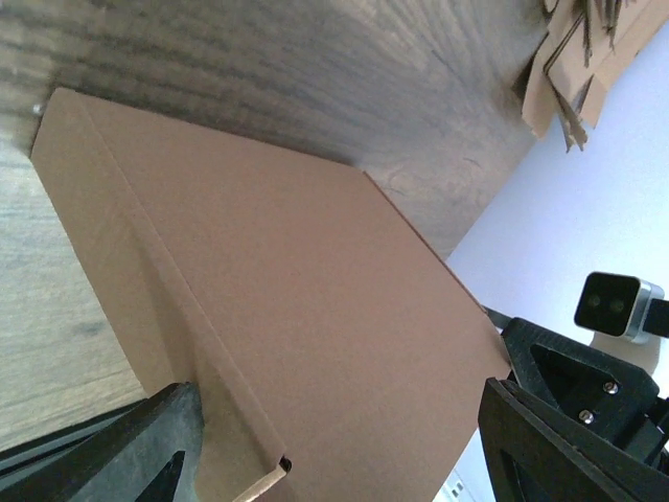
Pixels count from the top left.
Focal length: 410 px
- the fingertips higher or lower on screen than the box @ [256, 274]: lower
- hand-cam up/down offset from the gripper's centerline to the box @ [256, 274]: up 1.2cm
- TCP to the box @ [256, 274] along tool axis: 4.2cm
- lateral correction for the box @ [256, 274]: left 2.6cm
